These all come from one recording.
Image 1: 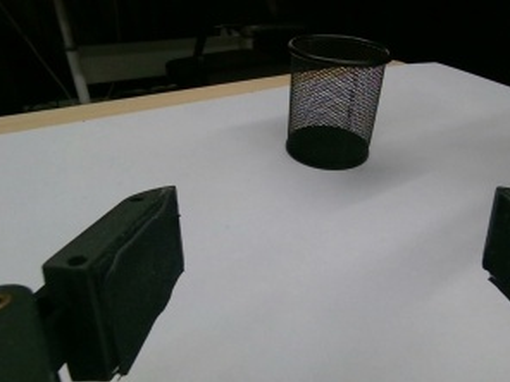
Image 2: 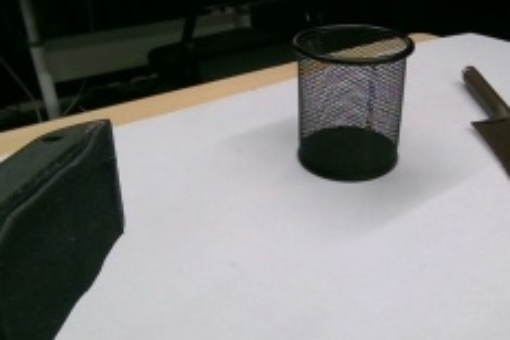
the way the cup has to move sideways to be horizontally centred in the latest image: left.
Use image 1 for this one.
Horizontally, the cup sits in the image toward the right.
